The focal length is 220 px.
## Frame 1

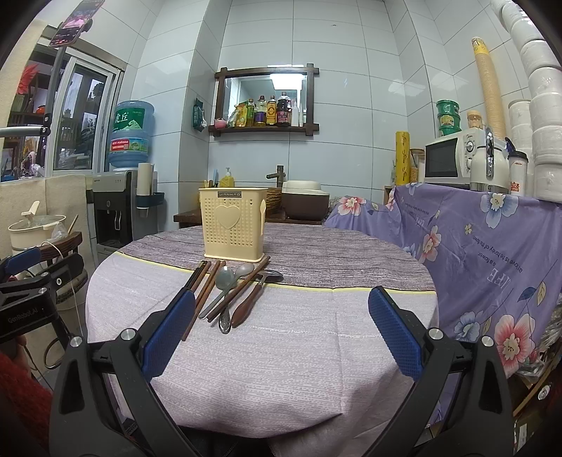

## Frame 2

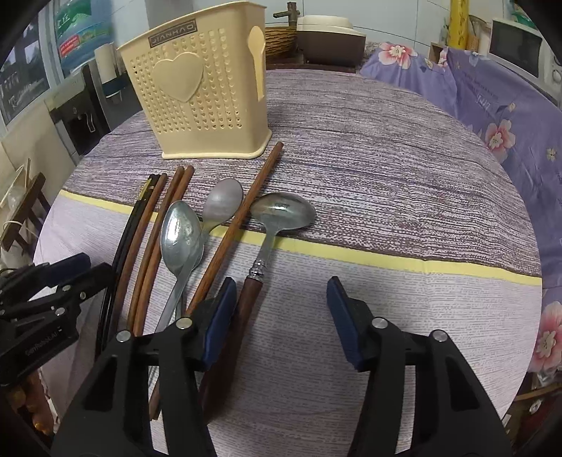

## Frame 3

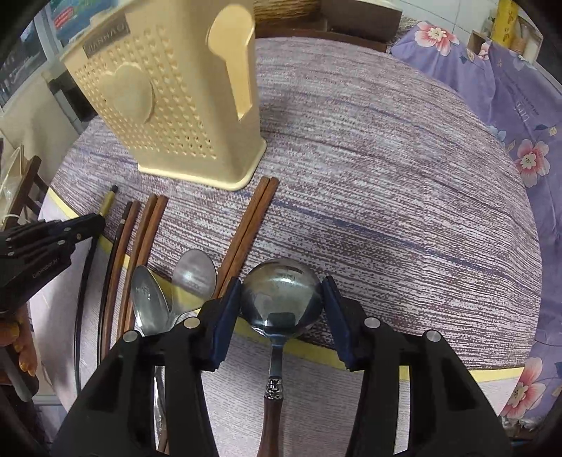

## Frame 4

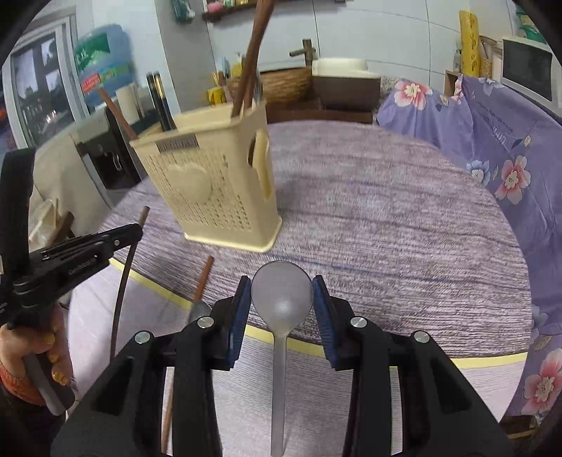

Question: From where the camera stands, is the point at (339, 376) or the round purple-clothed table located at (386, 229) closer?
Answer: The point at (339, 376)

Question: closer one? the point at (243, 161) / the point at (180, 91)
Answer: The point at (243, 161)

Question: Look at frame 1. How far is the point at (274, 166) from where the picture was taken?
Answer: 57.0 in

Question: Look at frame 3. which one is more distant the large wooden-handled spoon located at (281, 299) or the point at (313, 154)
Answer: The point at (313, 154)

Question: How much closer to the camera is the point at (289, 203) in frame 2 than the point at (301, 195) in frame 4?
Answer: 6.5 in

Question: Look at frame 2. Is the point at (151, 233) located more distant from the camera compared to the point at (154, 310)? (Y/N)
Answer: Y

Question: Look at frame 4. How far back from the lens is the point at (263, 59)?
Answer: 35.1 in

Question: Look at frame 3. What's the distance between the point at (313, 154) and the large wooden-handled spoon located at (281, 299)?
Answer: 5.1 in

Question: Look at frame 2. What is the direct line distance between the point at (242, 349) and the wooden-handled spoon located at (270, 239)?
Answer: 2.8 in

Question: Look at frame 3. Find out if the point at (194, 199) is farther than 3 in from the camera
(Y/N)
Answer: Y

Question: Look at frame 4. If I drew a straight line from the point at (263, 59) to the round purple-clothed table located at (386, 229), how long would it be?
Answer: 44.3 in

